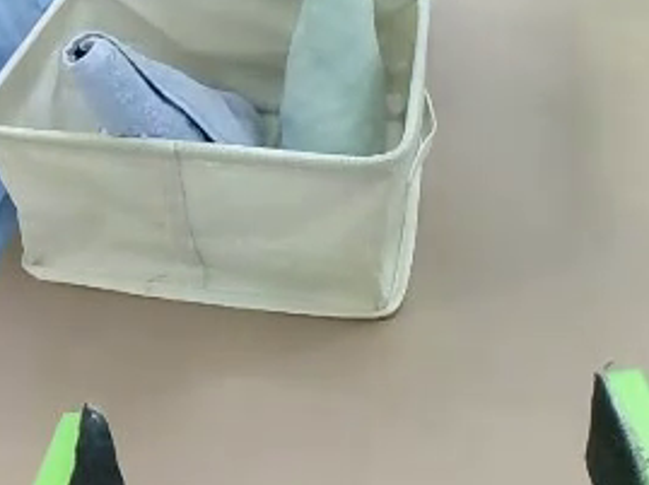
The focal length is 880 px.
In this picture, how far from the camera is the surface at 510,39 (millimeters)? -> 832 mm
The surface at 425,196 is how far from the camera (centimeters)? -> 68.1 cm
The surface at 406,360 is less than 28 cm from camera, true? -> nope
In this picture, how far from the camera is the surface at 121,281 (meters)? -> 0.603 m
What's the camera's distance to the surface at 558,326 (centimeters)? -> 58.9 cm
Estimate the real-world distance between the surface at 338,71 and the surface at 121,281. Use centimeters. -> 21.0 cm
